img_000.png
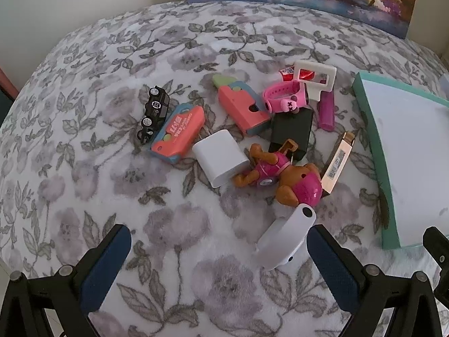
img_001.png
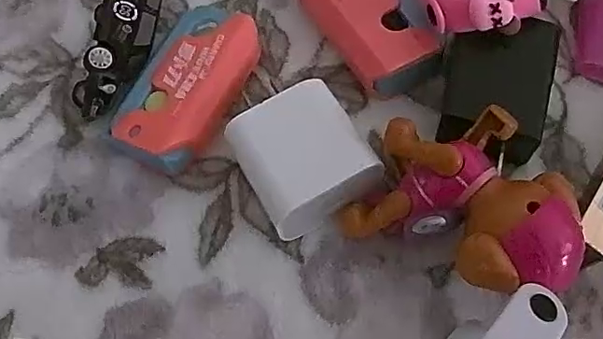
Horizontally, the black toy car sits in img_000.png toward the left.
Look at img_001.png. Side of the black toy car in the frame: left.
